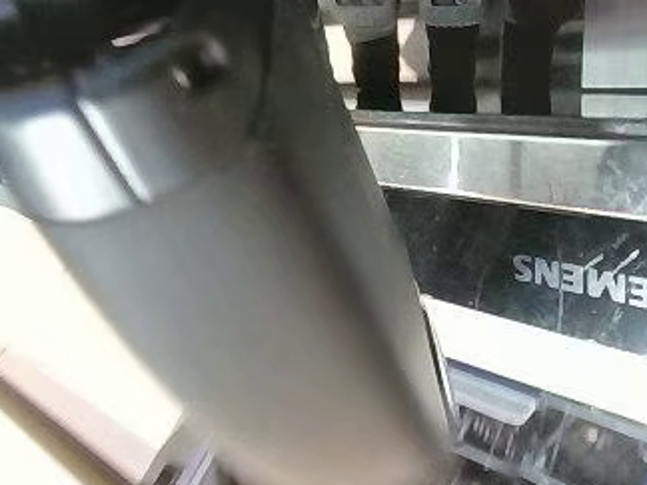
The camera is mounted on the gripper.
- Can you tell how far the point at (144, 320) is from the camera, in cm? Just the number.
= 6.9
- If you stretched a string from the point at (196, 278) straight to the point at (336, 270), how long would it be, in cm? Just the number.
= 1.4
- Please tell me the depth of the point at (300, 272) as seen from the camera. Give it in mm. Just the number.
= 64
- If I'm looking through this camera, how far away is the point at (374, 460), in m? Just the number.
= 0.087
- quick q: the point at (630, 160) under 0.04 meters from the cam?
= No
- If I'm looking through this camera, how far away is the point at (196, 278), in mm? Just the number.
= 63
